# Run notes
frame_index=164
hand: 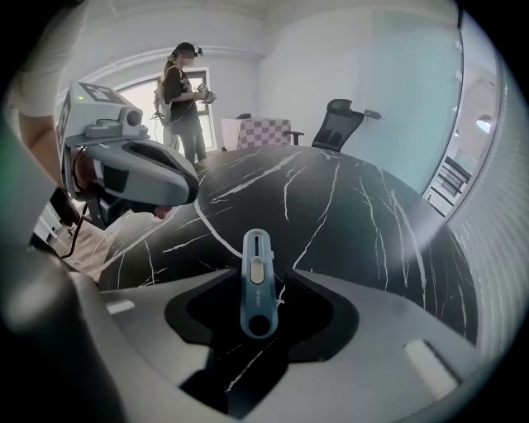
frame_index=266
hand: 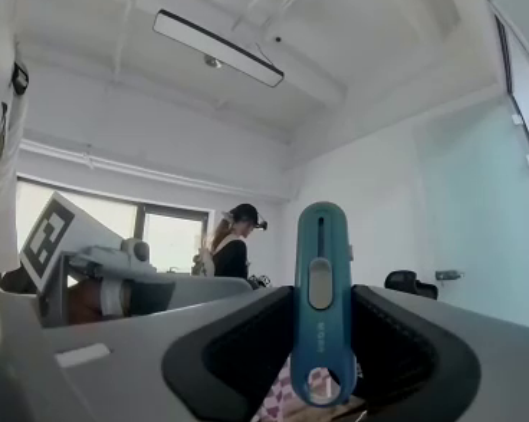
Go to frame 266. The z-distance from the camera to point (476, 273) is 1089 millimetres.
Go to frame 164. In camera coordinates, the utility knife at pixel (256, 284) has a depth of 87 millimetres.
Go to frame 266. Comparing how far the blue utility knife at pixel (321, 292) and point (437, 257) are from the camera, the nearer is the blue utility knife at pixel (321, 292).
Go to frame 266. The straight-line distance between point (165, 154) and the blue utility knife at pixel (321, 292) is 3039 millimetres.
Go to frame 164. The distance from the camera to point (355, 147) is 1220 millimetres.
